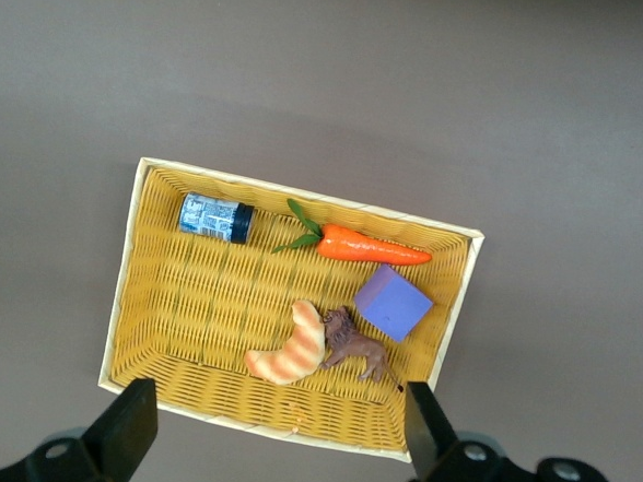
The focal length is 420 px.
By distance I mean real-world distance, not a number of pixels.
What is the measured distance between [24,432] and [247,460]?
0.995 feet

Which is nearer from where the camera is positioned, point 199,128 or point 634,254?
point 199,128

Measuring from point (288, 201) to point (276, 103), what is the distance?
5.06 inches

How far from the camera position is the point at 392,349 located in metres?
0.545

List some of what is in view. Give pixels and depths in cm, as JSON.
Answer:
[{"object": "yellow basket", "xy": [168, 333], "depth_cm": 54.3}]

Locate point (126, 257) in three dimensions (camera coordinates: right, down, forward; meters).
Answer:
(-0.218, 0.018, 0.467)

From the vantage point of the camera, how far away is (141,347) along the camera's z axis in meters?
0.532

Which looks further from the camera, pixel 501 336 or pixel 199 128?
pixel 501 336

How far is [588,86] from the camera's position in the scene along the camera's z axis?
1.677 feet

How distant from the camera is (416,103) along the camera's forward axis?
1.672 feet

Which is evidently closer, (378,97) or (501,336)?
(378,97)

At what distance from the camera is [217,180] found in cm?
45.7

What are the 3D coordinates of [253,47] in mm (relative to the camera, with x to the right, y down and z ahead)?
(-81, -230, 496)

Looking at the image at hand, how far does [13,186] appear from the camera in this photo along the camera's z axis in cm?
51.3

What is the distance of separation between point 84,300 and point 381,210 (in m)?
0.393

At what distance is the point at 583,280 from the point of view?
21.46 inches

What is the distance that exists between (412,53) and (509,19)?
12.0 cm

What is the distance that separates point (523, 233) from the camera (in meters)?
0.535
